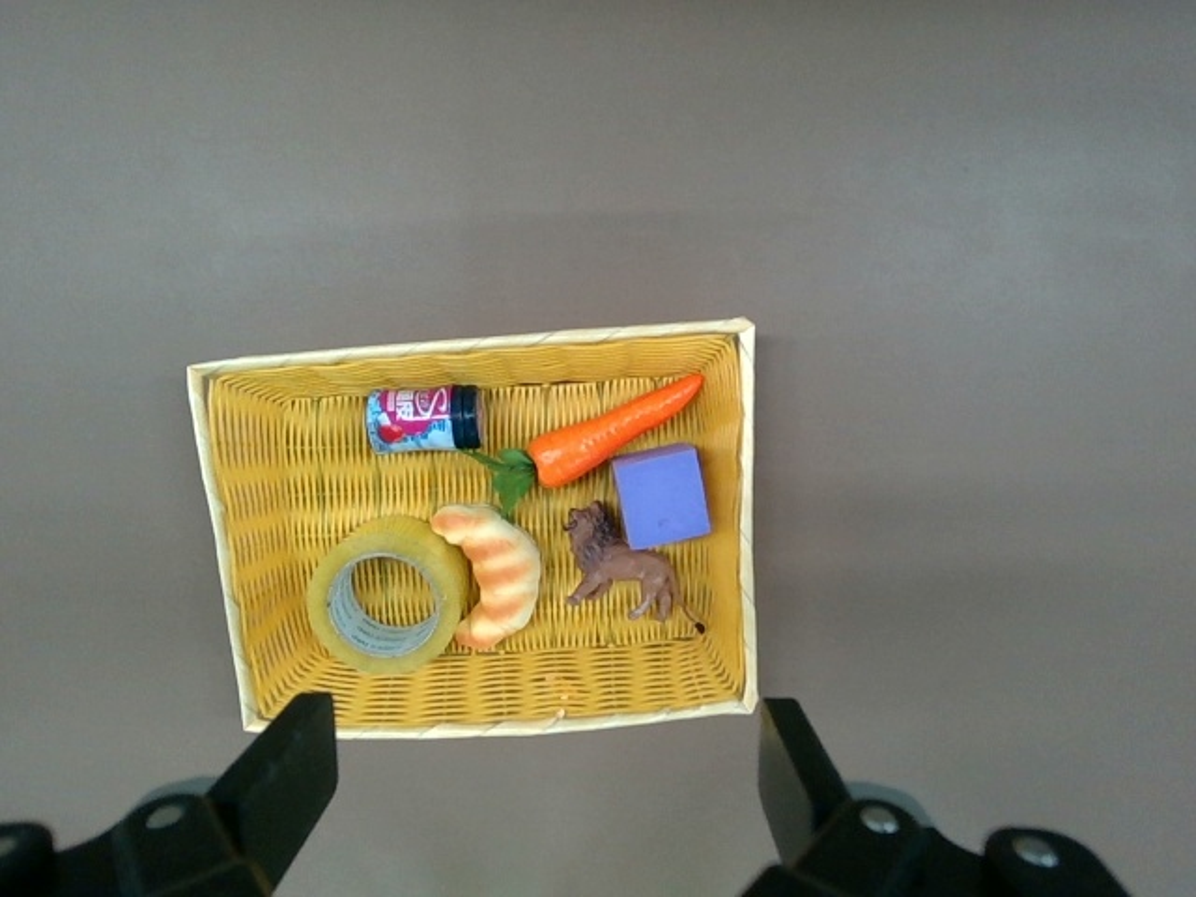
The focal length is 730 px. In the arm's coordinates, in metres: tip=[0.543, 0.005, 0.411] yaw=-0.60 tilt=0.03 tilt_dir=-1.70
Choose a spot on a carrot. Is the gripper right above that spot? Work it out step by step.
Carrot: at (567, 453)
Where the gripper would land: (576, 462)
Gap right in the picture ≈ -0.007 m
Gap up in the picture ≈ 0.007 m
Picture right, in the arm's axes = (cos(yaw), sin(yaw)) = (cos(-0.60), sin(-0.60)) = (0.825, -0.565)
Picture up, in the arm's axes = (-sin(yaw), cos(yaw)) = (0.565, 0.825)
Move = gap right · picture right + gap up · picture up = -0.007 · (0.825, -0.565) + 0.007 · (0.565, 0.825) = (-0.002, 0.010) m
Goal = tip + move = (0.543, 0.005) + (-0.002, 0.010) = (0.541, 0.015) m
Length of the move = √((-0.002)² + 0.010²) = 0.010 m
Lined up (within 0.02 m)? 0.010 < 0.02, so yes
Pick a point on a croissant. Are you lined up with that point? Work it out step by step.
Croissant: at (505, 555)
Where the gripper would land: (576, 462)
Gap right in the picture ≈ -0.055 m
Gap up in the picture ≈ -0.070 m
Picture right, in the arm's axes = (cos(yaw), sin(yaw)) = (cos(-0.60), sin(-0.60)) = (0.825, -0.565)
Picture up, in the arm's axes = (-sin(yaw), cos(yaw)) = (0.565, 0.825)
Move = gap right · picture right + gap up · picture up = -0.055 · (0.825, -0.565) + (-0.070) · (0.565, 0.825) = (-0.085, -0.027) m
Goal = tip + move = (0.543, 0.005) + (-0.085, -0.027) = (0.458, -0.022) m
Length of the move = √((-0.085)² + (-0.027)²) = 0.089 m
Lined up (within 0.02 m)? 0.089 ≥ 0.02, so no
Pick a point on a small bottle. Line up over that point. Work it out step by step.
Small bottle: at (438, 419)
Where the gripper would land: (576, 462)
Gap right in the picture ≈ -0.097 m
Gap up in the picture ≈ 0.034 m
Picture right, in the arm's axes = (cos(yaw), sin(yaw)) = (cos(-0.60), sin(-0.60)) = (0.825, -0.565)
Picture up, in the arm's axes = (-sin(yaw), cos(yaw)) = (0.565, 0.825)
Move = gap right · picture right + gap up · picture up = -0.097 · (0.825, -0.565) + 0.034 · (0.565, 0.825) = (-0.061, 0.083) m
Goal = tip + move = (0.543, 0.005) + (-0.061, 0.083) = (0.482, 0.088) m
Length of the move = √((-0.061)² + 0.083²) = 0.103 m
Lined up before the move (within 0.02 m)? 0.103 ≥ 0.02, so no
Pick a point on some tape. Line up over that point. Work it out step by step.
Tape: at (380, 649)
Where the gripper would land: (576, 462)
Gap right in the picture ≈ -0.151 m
Gap up in the picture ≈ -0.141 m
Picture right, in the arm's axes = (cos(yaw), sin(yaw)) = (cos(-0.60), sin(-0.60)) = (0.825, -0.565)
Picture up, in the arm's axes = (-sin(yaw), cos(yaw)) = (0.565, 0.825)
Move = gap right · picture right + gap up · picture up = -0.151 · (0.825, -0.565) + (-0.141) · (0.565, 0.825) = (-0.204, -0.031) m
Goal = tip + move = (0.543, 0.005) + (-0.204, -0.031) = (0.339, -0.026) m
Length of the move = √((-0.204)² + (-0.031)²) = 0.206 m
Lined up before the move (within 0.02 m)? 0.206 ≥ 0.02, so no
